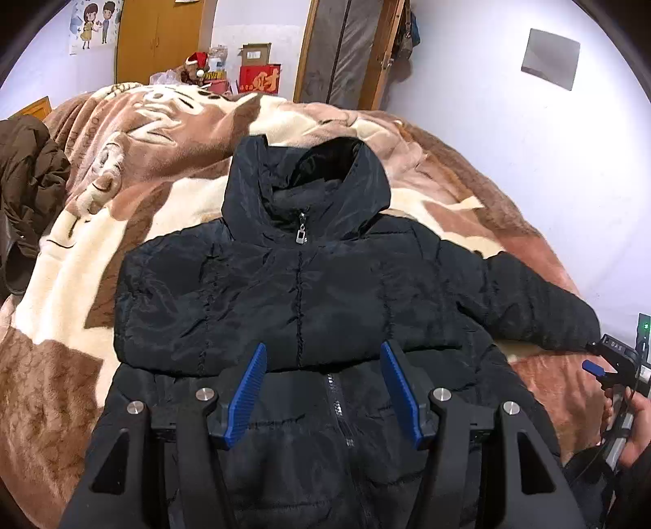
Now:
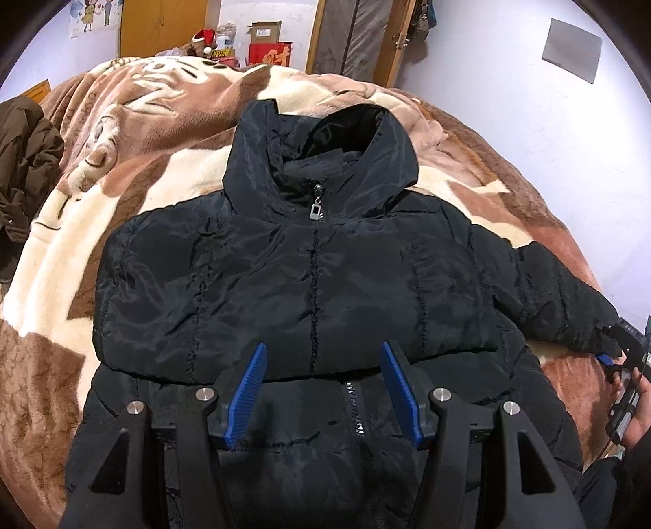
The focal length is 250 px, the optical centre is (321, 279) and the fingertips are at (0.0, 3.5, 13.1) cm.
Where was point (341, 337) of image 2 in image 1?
[322, 337]
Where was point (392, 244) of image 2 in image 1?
[364, 262]
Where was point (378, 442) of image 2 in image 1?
[355, 422]
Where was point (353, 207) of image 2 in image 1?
[333, 232]
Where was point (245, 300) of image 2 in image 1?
[244, 309]
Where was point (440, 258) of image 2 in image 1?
[405, 272]
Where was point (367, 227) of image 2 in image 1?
[344, 248]
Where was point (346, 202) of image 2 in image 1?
[326, 227]
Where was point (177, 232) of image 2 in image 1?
[187, 255]
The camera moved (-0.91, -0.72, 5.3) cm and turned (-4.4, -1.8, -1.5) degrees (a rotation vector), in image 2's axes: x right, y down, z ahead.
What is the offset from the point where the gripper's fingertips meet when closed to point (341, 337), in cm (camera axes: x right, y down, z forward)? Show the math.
In image 1: (322, 337)
Lens distortion: small
Corrected for the turn = (322, 337) rotated by (4.4, 1.8, 1.5) degrees = (329, 317)
Parallax in y = 317 - 337 = -20 px
Pixels from centre = 317 - 279 = 38 px
Depth = (focal length × move down - pixels from centre × move ahead) / parallax = (250 × (-0.72) - 38 × 5.3) / (-20) = (-180 - 201.4) / (-20) = -381.4 / (-20) = 19.1 cm
Right of the camera ≈ 1.6 cm
Down from the camera ≈ 4.6 cm
From the fingertips = (right, down, depth) - fingertips = (1.6, 4.6, 19.1) - (0.0, 3.5, 13.1) = (1.6, 1.1, 6.0) cm
Between the fingers? no
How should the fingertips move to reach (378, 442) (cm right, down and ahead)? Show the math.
In image 1: (355, 422)
Lens distortion: too large to triangulate
Estimated depth ≈ 15.5 cm
Right of the camera ≈ 4.3 cm
Down from the camera ≈ 12.3 cm
From the fingertips = (right, down, depth) - fingertips = (4.3, 12.3, 15.5) - (0.0, 3.5, 13.1) = (4.3, 8.8, 2.4) cm
Between the fingers? no
